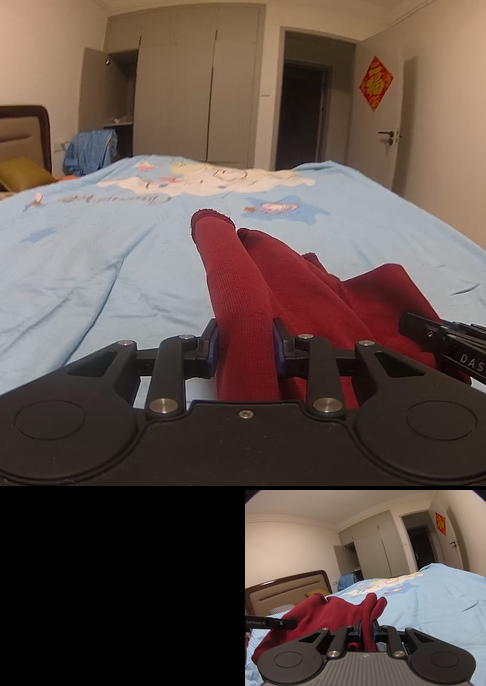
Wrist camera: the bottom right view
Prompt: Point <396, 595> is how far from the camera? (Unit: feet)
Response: 2.1 feet

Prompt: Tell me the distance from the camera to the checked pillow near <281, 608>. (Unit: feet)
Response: 4.0 feet

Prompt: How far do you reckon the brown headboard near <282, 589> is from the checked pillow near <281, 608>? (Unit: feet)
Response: 1.4 feet

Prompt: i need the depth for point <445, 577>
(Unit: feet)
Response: 1.9 feet

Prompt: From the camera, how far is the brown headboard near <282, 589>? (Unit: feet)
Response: 4.8 feet

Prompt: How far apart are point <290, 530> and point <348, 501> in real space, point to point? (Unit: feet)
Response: 5.1 feet

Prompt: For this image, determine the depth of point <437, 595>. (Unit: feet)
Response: 1.4 feet

